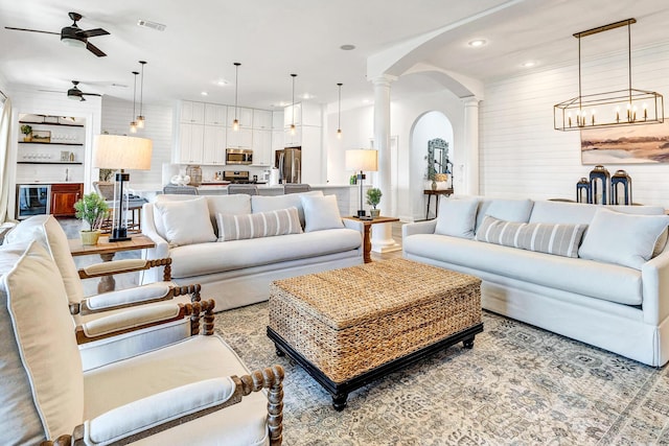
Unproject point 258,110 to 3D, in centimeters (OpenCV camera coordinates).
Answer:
(-196, -293, 934)

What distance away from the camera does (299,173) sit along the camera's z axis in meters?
8.63

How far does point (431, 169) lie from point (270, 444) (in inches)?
335

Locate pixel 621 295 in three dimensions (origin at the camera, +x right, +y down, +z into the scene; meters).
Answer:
(1.76, 0.44, 2.21)

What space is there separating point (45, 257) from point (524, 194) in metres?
6.59

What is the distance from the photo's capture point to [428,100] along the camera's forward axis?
7.79 meters

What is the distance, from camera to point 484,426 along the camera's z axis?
1624 mm

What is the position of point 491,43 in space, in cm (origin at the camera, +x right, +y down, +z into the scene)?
(209, -239, 478)

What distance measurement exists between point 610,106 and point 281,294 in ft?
18.4

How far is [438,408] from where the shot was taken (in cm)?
175

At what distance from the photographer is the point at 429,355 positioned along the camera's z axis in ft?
6.79

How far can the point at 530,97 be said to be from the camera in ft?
19.7

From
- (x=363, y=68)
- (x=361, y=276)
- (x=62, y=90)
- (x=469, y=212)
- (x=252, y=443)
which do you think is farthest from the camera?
(x=62, y=90)

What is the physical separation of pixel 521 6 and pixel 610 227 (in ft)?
7.89

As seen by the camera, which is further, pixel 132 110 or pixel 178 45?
pixel 132 110

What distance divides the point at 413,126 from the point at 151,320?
24.9 ft

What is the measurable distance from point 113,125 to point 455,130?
8.11 m

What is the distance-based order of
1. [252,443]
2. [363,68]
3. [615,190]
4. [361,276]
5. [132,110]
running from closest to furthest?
1. [252,443]
2. [361,276]
3. [615,190]
4. [363,68]
5. [132,110]

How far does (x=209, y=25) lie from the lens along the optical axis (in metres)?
4.31

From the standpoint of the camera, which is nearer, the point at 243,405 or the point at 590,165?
the point at 243,405

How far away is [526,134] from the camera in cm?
606

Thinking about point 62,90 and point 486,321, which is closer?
point 486,321

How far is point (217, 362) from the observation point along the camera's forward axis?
4.27 feet
